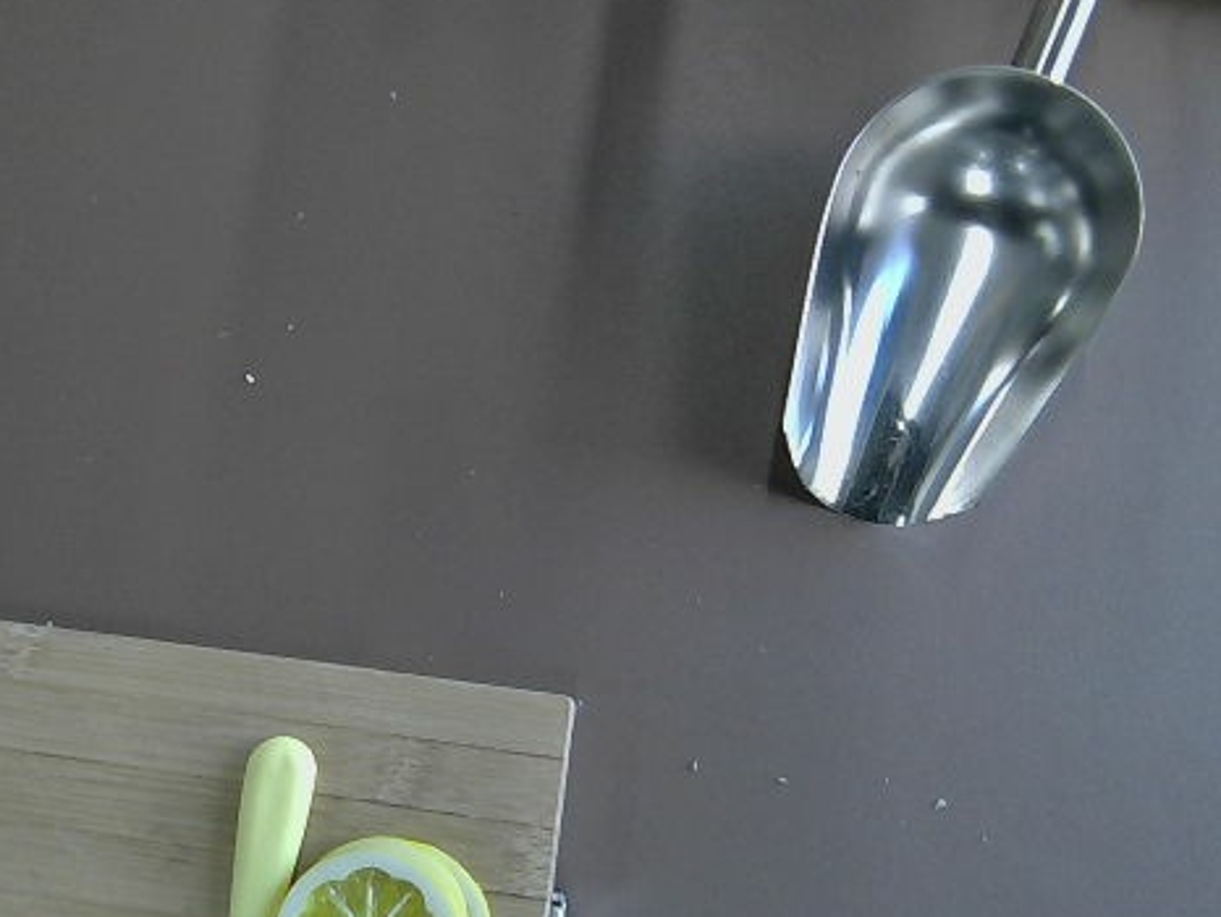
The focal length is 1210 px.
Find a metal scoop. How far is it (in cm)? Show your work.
Pixel: (983, 213)
Edge pixels: (847, 153), (1108, 297)
Apparent size = √((1108 − 847)² + (297 − 153)²) = 298 px
Real size ≈ 9.7 cm
Distance from the camera = focal length × real size ÷ apparent size = 1210 × 9.7 ÷ 298 = 39.4 cm
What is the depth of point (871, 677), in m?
0.41
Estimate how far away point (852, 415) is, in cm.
40.3
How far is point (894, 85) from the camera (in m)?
0.44
